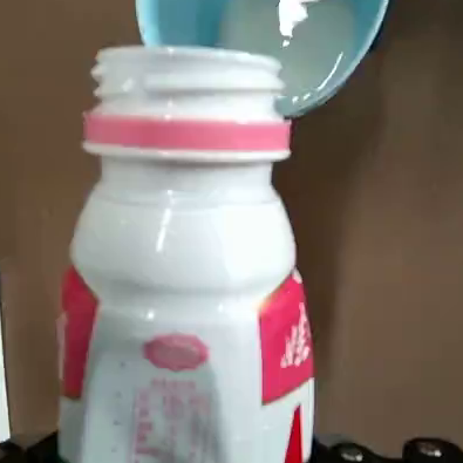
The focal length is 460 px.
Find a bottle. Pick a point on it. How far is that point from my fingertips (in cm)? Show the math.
Where the fingertips would meet: at (192, 400), depth ≈ 15.6 cm
Bottle: at (186, 315), depth ≈ 7.6 cm
Forward = object depth - fingertip depth = 7.6 - 15.6 = -8.0 cm
Right of the fingertips ≈ 0.3 cm
Down from the fingertips ≈ -4.0 cm
Straight-line distance = sqrt(forward^2 + right^2 + down^2) = sqrt((-8.0)^2 + 0.3^2 + (-4.0)^2) = 8.9 cm
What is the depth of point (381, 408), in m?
0.238
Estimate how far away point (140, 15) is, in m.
0.149
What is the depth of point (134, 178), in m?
0.078
